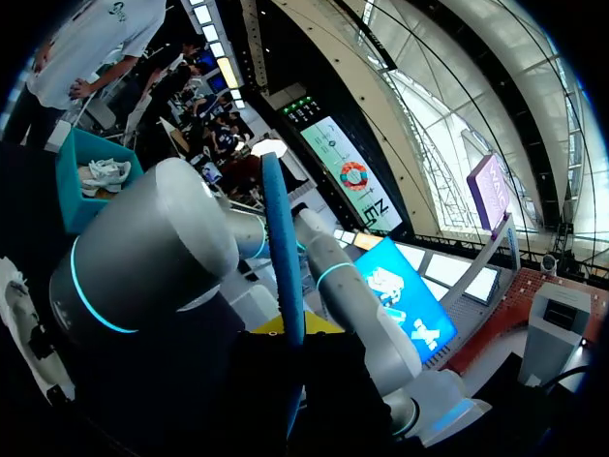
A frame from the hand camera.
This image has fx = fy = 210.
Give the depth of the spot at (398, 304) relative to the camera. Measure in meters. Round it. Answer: 1.37 m
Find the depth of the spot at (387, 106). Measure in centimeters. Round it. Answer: 521 cm
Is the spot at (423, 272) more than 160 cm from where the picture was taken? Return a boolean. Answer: True
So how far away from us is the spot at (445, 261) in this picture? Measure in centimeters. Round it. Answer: 294 cm
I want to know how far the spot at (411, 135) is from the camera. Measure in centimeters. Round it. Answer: 506 cm
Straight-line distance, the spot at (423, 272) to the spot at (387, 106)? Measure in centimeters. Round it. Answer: 506 cm
